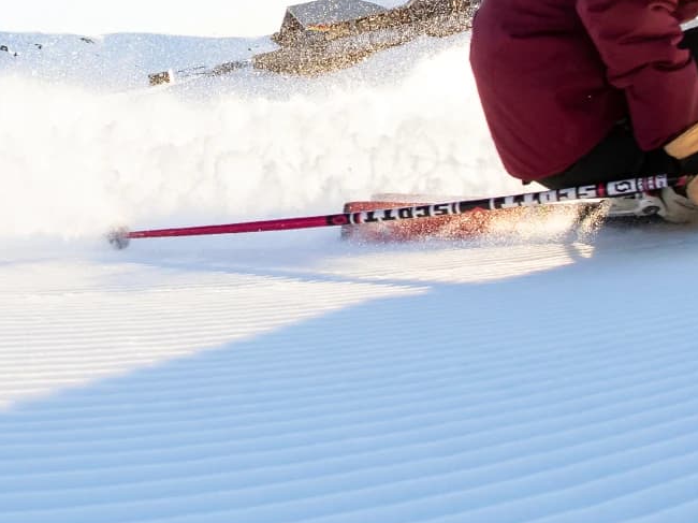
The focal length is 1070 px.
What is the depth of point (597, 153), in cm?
194.3
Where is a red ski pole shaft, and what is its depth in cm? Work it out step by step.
Location: (403, 212)
Edges: (110, 238), (674, 180)
Size in pixels = √((674 - 110)² + (238 - 180)²) = 567 px
Actual size ≈ 111.0 cm
Distance from the camera = focal length × actual size / size in pixels = 1070 × 111.0 / 567 = 209.5 cm
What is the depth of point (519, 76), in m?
1.856
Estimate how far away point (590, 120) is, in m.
1.889
